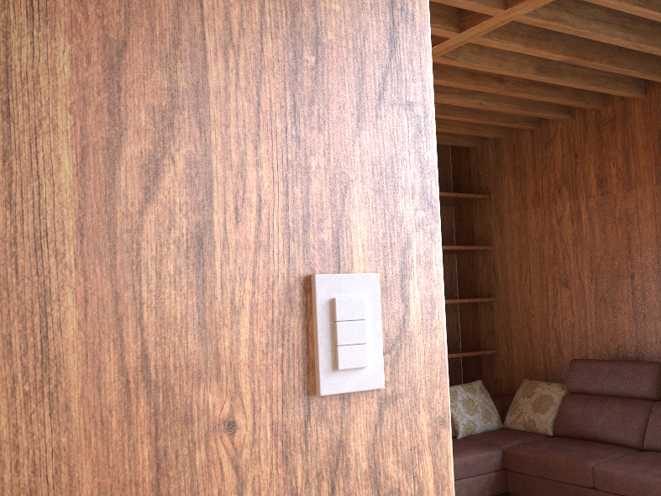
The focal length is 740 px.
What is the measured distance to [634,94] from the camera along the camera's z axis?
14.0ft

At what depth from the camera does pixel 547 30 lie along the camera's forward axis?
3.51 m

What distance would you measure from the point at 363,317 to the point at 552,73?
11.4ft

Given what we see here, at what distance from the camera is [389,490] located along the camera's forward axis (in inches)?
31.4

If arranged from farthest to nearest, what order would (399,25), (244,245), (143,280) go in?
(399,25), (244,245), (143,280)

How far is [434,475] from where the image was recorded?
32.7 inches

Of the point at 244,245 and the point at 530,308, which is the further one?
the point at 530,308

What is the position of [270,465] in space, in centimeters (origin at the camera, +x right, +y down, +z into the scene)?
(-6, 21, 73)

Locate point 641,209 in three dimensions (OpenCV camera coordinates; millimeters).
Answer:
(1836, -227, 4319)

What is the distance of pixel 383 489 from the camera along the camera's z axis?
31.3 inches

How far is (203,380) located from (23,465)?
0.17 meters

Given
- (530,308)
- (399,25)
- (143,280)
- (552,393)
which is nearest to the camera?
(143,280)

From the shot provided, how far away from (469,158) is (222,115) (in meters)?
5.06

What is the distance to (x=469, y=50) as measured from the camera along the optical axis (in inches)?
143

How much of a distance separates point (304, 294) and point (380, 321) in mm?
95

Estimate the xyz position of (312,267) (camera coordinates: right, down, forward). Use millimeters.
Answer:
(-18, 21, 777)

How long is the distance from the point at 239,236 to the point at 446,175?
5186 mm

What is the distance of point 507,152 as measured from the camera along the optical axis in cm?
529

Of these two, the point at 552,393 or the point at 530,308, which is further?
the point at 530,308

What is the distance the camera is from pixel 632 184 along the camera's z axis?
14.3 feet

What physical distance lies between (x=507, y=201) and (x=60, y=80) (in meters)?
4.86

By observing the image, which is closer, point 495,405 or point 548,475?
point 548,475

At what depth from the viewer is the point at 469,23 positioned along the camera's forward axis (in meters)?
3.17
